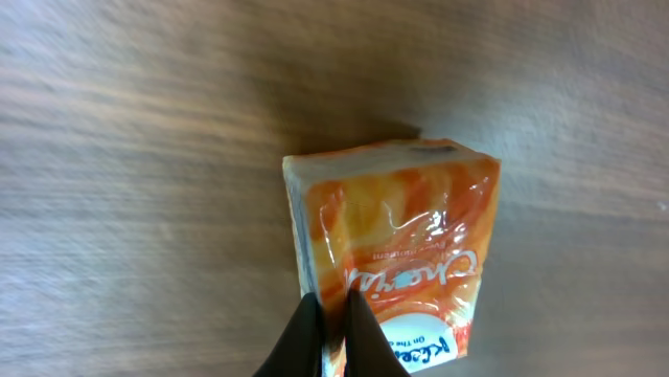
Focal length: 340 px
Query: What is the Euclidean distance between the spot at pixel (x=633, y=215) and the spot at pixel (x=290, y=337), in centimeters? A rough figure will do. Answer in JSON.
Result: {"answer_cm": 17}
Query: What's the range from the camera to the spot at pixel (x=134, y=109), in centimeters? A rough figure will do. Answer in JSON.
Result: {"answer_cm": 8}
Query: Which one's nearer, the spot at pixel (x=438, y=34) or the spot at pixel (x=327, y=288)? Answer in JSON.
Result: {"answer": "spot at pixel (x=327, y=288)"}
Query: How far into the scene is the spot at pixel (x=450, y=193), counting from the camera, in centimeters? A rough figure will do. Answer in JSON.
Result: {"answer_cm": 8}
Query: Guess how far the spot at pixel (x=533, y=217) is from the lens. (Unit: centimeters) A rough figure will do. Answer in JSON.
Result: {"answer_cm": 14}
Query: How far does the spot at pixel (x=290, y=337) lie from the point of view of this shot, in centimeters? A rough figure will do. Answer in JSON.
Result: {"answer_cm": 7}
Query: Quick check: how far is the spot at pixel (x=533, y=217) from the spot at pixel (x=450, y=193), in centimeters? A rough figure will do. Answer in JSON.
Result: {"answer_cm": 8}
Query: depth from camera for the spot at pixel (x=633, y=215)
(Unit: centimeters) A rough figure will do. Answer in JSON.
Result: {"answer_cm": 16}
